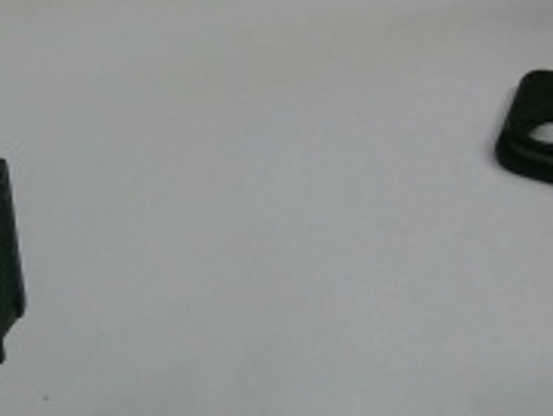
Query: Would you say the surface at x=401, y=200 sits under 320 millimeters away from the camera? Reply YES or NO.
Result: YES.
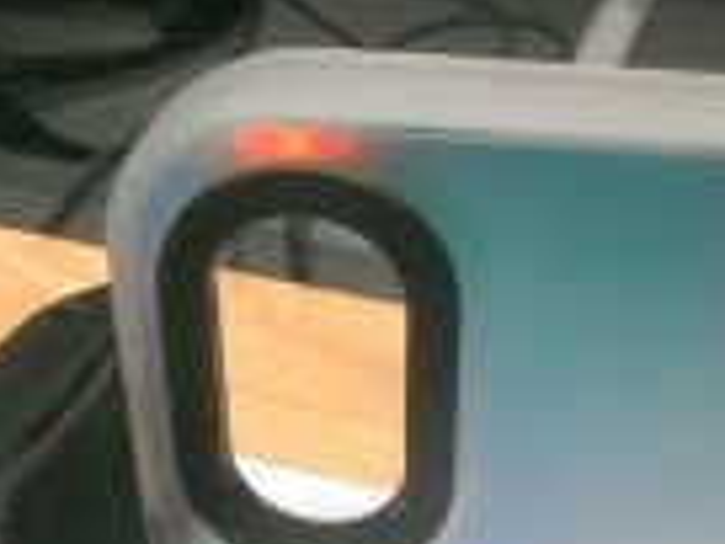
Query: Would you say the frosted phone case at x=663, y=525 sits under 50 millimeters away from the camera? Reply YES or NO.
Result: NO.
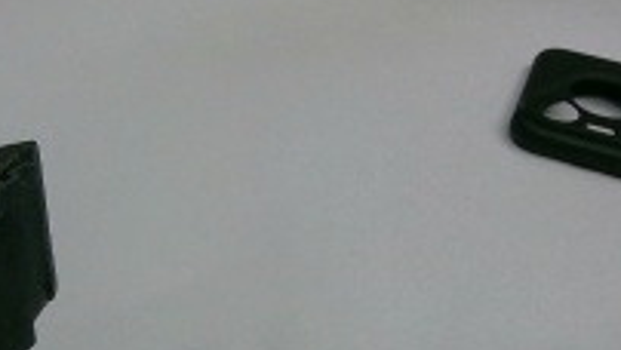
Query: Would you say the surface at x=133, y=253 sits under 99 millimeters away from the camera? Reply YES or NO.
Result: NO.
